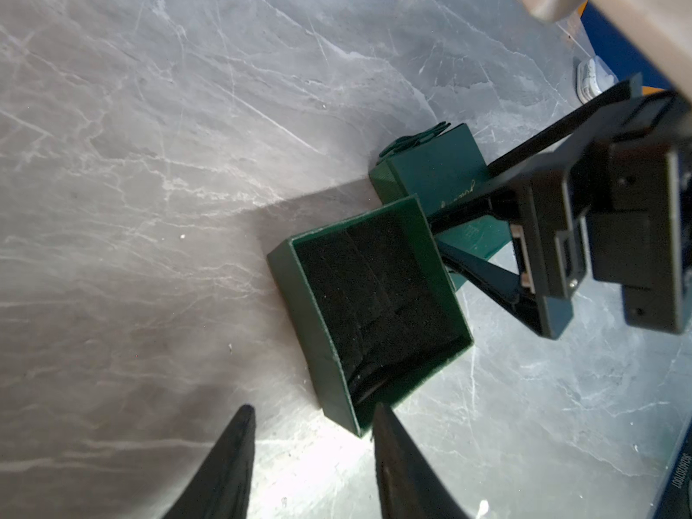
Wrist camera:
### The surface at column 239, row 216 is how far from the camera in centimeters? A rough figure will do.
14 centimeters

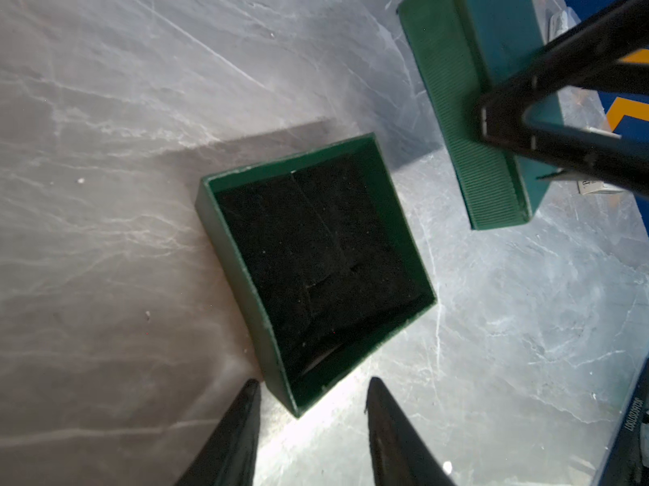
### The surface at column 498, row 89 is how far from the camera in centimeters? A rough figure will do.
9 centimeters

